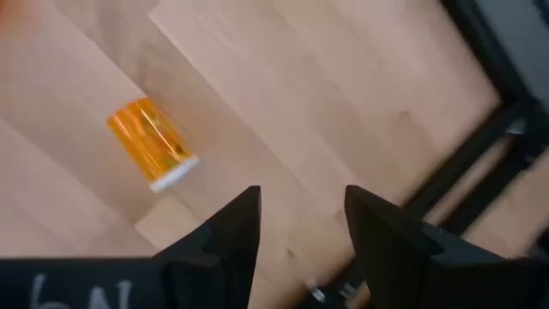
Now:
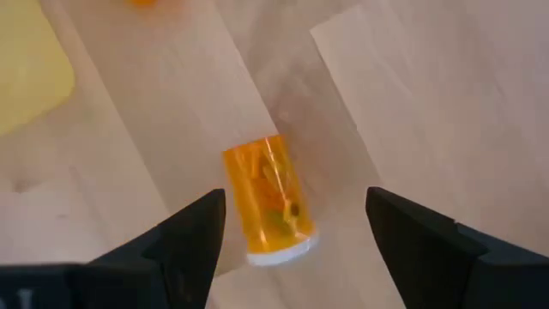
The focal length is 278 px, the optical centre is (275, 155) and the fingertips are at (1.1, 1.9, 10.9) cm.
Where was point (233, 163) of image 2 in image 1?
[118, 128]
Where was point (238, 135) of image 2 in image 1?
[115, 106]
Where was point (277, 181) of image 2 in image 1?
[157, 132]
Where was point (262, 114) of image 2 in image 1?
[131, 87]
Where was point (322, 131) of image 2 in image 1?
[183, 89]
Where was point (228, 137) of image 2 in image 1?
[107, 111]
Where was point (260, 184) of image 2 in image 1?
[148, 140]
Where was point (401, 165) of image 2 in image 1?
[250, 103]
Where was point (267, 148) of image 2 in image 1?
[140, 110]
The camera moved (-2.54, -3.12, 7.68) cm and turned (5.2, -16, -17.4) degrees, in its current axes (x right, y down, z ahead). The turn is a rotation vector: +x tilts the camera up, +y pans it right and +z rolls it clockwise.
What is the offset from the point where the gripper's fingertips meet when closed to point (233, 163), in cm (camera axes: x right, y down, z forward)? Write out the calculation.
Match in image 1: (118, 128)
Lens distortion: small
With the camera's turn undone = (118, 128) rotated by (-5.2, 16, 17.4) degrees = (218, 125)
Shift in y = 125 - 163 = -38 px
Pixels from centre = 125 - 155 = -30 px
Depth = (focal length * move down - pixels from centre * move ahead) / shift = (278 * (-3.12) - (-30) * 7.68) / (-38) = (-867.36 - (-230.4)) / (-38) = -636.96 / (-38) = 16.8 cm
Right of the camera = (x - centre x) * depth / focal length = (233 - 275) * 16.8 / 278 = -2.5 cm
Down from the camera = (y - centre y) * depth / focal length = (163 - 155) * 16.8 / 278 = 0.5 cm
Offset = (right, down, depth) - fingertips = (-2.5, 0.5, 16.8) - (1.1, 1.9, 10.9) = (-3.6, -1.4, 5.9) cm
Would closing now pinch that exact spot? no
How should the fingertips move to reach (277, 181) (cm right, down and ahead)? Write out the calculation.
Match in image 1: (157, 132)
Lens distortion: small
With the camera's turn undone = (157, 132) rotated by (-5.2, 16, 17.4) degrees = (248, 137)
Shift in y = 137 - 181 = -44 px
Pixels from centre = 137 - 155 = -18 px
Depth = (focal length * move down - pixels from centre * move ahead) / shift = (278 * (-3.12) - (-18) * 7.68) / (-44) = (-867.36 - (-138.24)) / (-44) = -729.12 / (-44) = 16.6 cm
Right of the camera = (x - centre x) * depth / focal length = (277 - 275) * 16.6 / 278 = 0.1 cm
Down from the camera = (y - centre y) * depth / focal length = (181 - 155) * 16.6 / 278 = 1.6 cm
Offset = (right, down, depth) - fingertips = (0.1, 1.6, 16.6) - (1.1, 1.9, 10.9) = (-1.0, -0.3, 5.7) cm
Would closing now pinch that exact spot? no
